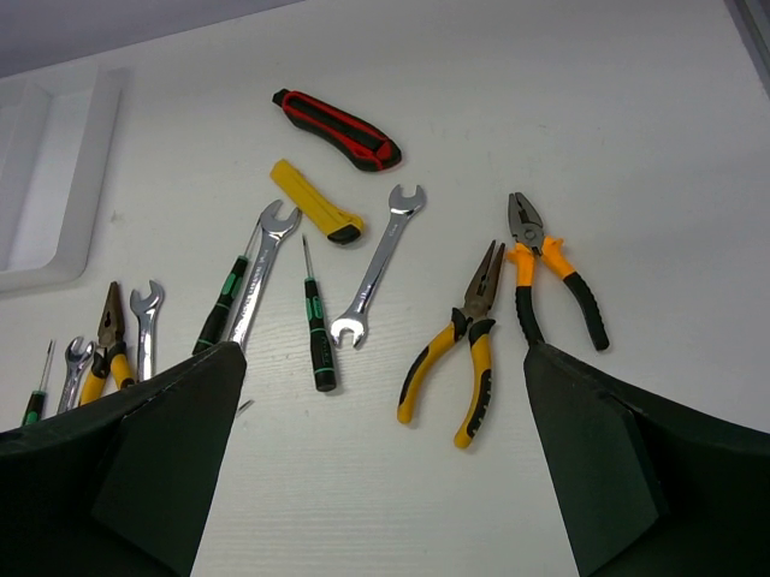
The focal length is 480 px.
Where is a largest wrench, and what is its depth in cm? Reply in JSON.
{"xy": [351, 321], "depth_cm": 38.8}
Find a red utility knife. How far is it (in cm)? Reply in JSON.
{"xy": [373, 153], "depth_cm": 42.8}
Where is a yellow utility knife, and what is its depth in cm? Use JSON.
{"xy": [343, 227], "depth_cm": 40.7}
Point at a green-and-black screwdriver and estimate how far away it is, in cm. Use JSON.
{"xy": [325, 375], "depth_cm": 36.3}
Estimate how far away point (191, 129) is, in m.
0.51
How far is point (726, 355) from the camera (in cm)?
32.1
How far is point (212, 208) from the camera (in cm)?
46.5
